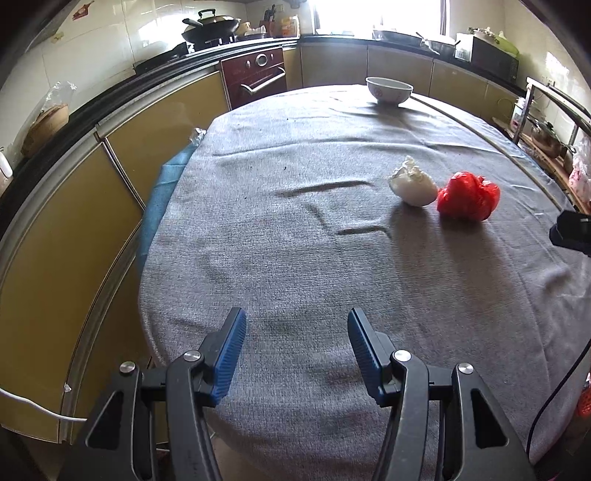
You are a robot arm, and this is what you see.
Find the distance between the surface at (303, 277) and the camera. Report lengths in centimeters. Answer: approximately 18.3 cm
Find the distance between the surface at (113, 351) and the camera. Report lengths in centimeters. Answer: approximately 32.2 cm
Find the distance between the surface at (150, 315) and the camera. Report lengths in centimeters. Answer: approximately 16.8 cm
